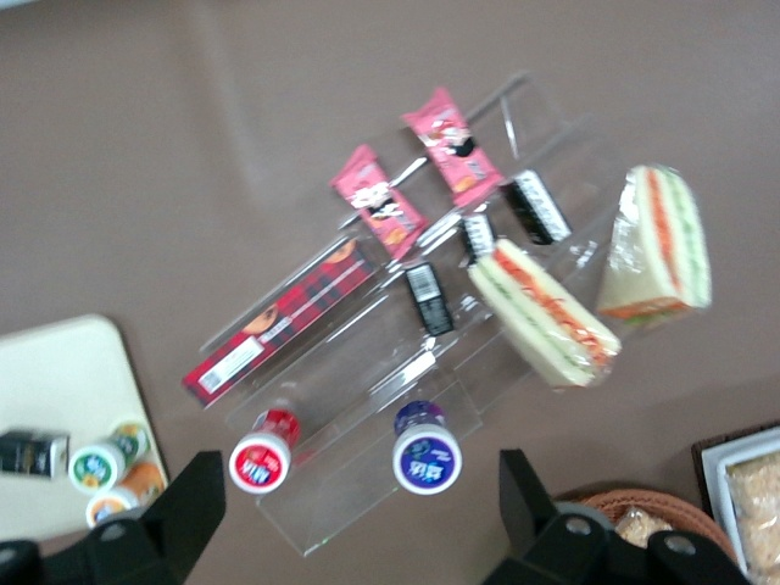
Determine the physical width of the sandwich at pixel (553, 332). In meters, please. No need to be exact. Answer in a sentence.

The true width of the sandwich at pixel (553, 332) is 0.06 metres.

